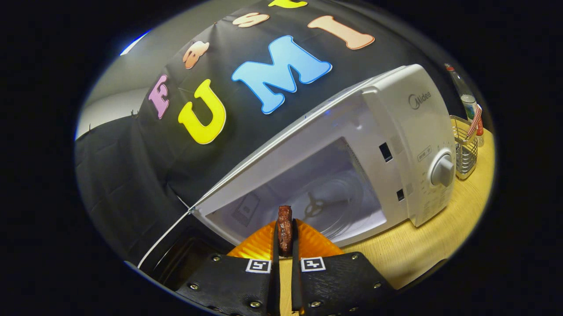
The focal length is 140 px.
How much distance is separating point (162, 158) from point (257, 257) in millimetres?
1048

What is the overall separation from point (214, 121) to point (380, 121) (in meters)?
0.667

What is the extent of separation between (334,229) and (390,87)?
0.251 meters

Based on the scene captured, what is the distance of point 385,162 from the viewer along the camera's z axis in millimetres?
113

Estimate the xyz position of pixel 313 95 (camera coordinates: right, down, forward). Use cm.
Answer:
(10.0, -27.9, 45.6)

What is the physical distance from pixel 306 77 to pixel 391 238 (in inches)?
22.89

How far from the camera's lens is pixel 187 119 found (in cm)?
61.1

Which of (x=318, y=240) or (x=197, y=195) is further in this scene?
(x=197, y=195)

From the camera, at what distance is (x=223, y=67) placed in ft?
1.583

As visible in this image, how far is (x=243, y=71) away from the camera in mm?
474

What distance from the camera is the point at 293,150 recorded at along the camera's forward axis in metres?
0.127

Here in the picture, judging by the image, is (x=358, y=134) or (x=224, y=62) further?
(x=224, y=62)

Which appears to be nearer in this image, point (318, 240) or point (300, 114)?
point (318, 240)

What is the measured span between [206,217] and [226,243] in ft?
0.258

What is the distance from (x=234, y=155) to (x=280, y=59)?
1.715 ft

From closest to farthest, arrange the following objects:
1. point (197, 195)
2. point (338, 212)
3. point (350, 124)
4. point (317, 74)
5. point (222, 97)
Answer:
1. point (350, 124)
2. point (338, 212)
3. point (317, 74)
4. point (222, 97)
5. point (197, 195)

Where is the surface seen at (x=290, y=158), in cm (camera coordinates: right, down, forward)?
(0.4, -0.6, 13.2)

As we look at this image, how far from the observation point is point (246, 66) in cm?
46.1

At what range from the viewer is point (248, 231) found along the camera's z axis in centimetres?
27.2

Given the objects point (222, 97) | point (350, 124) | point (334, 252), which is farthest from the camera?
point (222, 97)

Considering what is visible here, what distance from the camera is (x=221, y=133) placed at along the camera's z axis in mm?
602

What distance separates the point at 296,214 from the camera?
1.074ft

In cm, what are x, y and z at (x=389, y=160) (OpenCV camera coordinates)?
(9.8, -0.4, 11.1)
